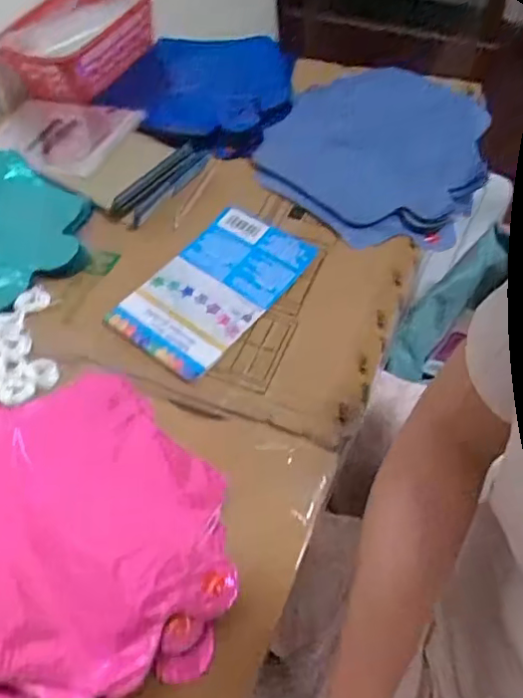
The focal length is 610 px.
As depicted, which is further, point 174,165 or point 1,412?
point 174,165

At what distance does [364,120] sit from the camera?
75.9cm

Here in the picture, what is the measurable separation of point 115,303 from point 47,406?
0.418 ft

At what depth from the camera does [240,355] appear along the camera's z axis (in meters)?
0.549

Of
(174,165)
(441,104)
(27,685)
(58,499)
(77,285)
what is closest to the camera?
(27,685)

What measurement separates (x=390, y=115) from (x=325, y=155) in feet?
0.350

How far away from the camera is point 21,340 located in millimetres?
558

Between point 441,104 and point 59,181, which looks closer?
point 59,181

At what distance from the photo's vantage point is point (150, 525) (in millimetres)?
447

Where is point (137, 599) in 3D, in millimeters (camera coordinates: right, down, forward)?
(-84, 170, 415)

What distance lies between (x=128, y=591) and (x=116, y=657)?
4.0 centimetres

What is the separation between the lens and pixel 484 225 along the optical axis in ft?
3.242

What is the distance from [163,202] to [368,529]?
1.383 feet

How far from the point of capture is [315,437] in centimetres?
50.3

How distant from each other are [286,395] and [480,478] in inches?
6.63

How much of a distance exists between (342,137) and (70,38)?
1.380ft

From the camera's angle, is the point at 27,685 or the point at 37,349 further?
the point at 37,349

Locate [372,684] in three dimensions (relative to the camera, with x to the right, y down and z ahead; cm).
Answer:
(7.4, 22.4, 41.0)

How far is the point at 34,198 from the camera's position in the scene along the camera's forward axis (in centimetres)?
65.9

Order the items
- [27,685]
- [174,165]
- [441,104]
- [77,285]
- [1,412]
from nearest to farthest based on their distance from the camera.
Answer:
[27,685], [1,412], [77,285], [174,165], [441,104]

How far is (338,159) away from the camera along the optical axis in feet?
2.413

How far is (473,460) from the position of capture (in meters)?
0.449

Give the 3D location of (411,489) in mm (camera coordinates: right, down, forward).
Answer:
(111, 104, 451)
